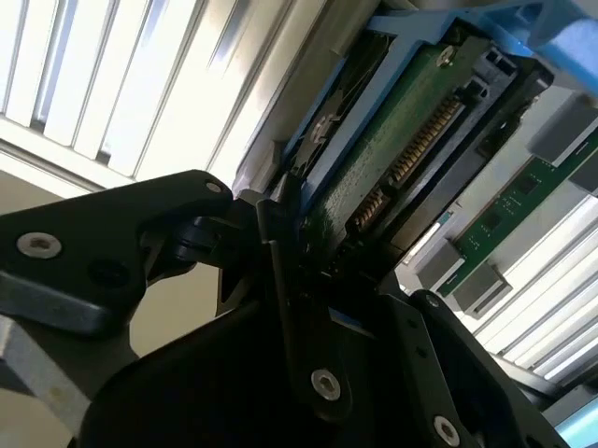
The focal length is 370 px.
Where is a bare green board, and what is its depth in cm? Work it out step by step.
Location: (538, 179)
Edges: (500, 193), (525, 218)
Apparent span = sqrt((525 - 500)^2 + (218 - 193)^2) = 35 px
Real span: about 2.1 cm
Distance from the camera = focal length * real span / apparent span = 370 * 2.1 / 35 = 22.2 cm
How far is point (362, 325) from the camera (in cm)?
10.3
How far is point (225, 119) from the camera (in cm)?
22.4
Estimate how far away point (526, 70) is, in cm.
8.1
